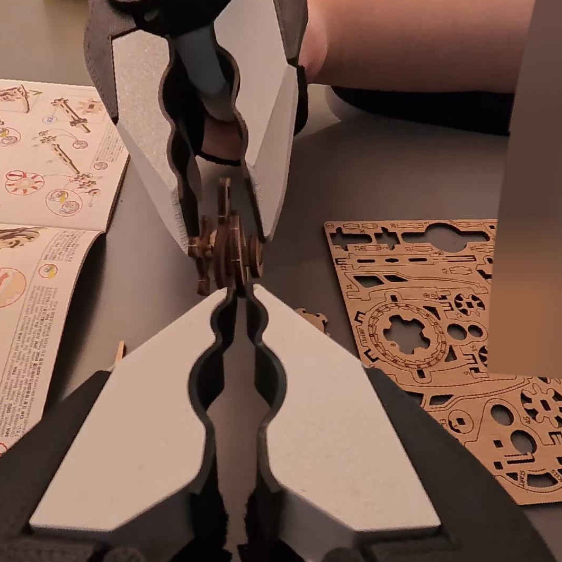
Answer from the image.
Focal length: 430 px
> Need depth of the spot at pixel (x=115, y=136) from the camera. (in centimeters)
I'd say 30.0 centimeters.
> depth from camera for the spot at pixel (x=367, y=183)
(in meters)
Looks like 0.301 meters.
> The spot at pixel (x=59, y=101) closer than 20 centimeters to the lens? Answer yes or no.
No
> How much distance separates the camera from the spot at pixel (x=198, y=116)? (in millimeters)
The camera is 217 millimeters from the spot at pixel (x=198, y=116).
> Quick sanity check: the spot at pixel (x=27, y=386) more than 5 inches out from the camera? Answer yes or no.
Yes
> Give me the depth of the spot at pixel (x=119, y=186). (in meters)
Approximately 0.268 meters.
